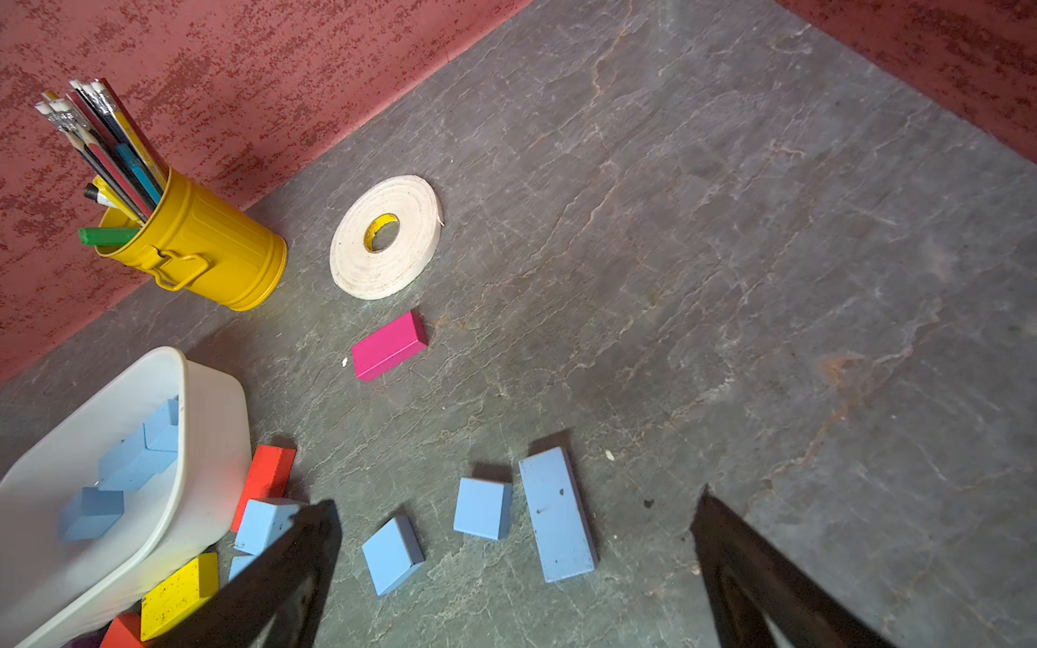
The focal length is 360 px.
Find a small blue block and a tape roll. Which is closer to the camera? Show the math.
Small blue block: at (394, 557), depth: about 22.9 cm
Tape roll: at (369, 273), depth: about 33.3 cm
Compare the depths: 22.9 < 33.3
Answer: small blue block
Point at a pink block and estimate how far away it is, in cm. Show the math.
Position in the image: (397, 343)
Edge pixels: (355, 368), (423, 326)
Size in the image = sqrt((423 - 355)^2 + (368 - 326)^2) = 80 px
True size: about 6.4 cm
Depth = focal length * true size / size in the image = 360 * 6.4 / 80 = 28.8 cm
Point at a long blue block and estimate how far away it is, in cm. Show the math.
Position in the image: (567, 552)
Edge pixels: (531, 521), (582, 507)
Size in the image = sqrt((582 - 531)^2 + (521 - 507)^2) = 53 px
True size: about 3.0 cm
Depth = focal length * true size / size in the image = 360 * 3.0 / 53 = 20.4 cm
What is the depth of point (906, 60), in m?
0.271
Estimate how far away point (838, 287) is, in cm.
20.7
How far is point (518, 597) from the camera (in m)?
0.210
